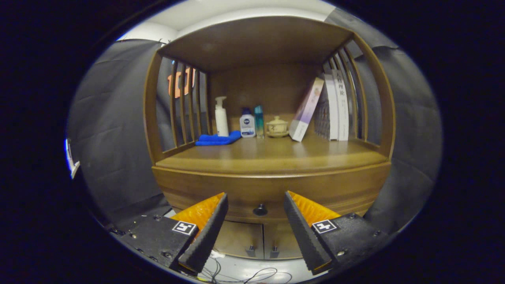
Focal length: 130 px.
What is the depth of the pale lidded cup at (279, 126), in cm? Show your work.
Actual size ≈ 8.2 cm
Opposite edges: (266, 126), (288, 126)
Size in the image = 288 - 266 = 22 px
Depth = focal length × actual size / size in the image = 130 × 8.2 / 22 = 48.5 cm
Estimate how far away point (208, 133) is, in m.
0.55
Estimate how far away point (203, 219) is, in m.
0.08
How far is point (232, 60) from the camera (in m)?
0.40
